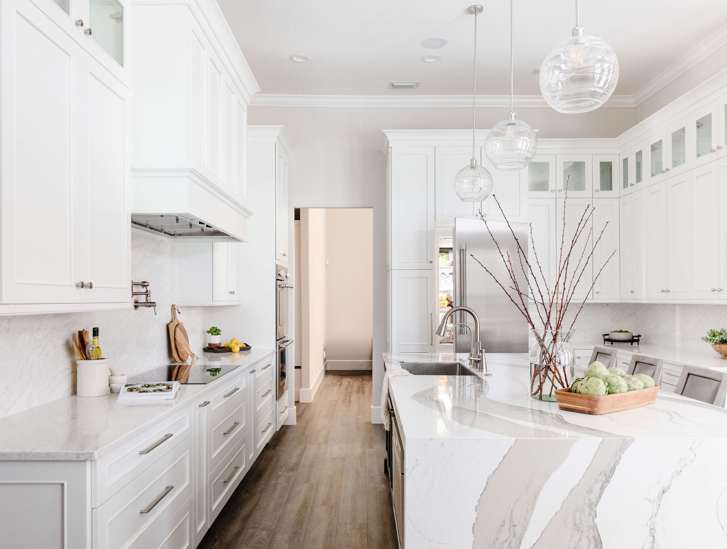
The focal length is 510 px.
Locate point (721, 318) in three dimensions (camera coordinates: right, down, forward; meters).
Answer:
(2.76, 0.34, 3.92)

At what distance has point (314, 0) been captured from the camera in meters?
3.51

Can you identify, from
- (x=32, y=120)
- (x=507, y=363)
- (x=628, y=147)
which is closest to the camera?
(x=32, y=120)

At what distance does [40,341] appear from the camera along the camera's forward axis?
2.10m

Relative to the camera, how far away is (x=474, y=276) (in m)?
4.37

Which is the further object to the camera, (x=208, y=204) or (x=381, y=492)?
(x=381, y=492)

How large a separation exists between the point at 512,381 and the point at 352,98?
3.74m

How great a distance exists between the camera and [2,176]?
4.70ft

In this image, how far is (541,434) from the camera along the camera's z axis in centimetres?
157

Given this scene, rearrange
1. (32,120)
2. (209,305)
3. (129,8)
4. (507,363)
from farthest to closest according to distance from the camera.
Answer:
1. (209,305)
2. (507,363)
3. (129,8)
4. (32,120)

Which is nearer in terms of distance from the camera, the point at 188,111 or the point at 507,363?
the point at 188,111

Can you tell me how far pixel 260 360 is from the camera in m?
3.79

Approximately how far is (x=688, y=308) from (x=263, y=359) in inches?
142

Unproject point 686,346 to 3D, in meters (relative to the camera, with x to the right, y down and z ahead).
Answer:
(2.76, 0.61, 4.34)

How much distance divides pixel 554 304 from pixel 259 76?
3483 mm

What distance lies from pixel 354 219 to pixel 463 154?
138 inches

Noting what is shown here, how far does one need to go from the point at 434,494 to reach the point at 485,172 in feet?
7.19

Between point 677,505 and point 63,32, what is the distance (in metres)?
2.49

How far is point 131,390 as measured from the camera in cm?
220

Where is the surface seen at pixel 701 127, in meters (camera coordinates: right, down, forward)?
(2.44, -1.06, 3.66)

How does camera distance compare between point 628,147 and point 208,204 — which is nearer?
point 208,204

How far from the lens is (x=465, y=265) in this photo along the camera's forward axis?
4.36 metres

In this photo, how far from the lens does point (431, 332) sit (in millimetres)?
4652
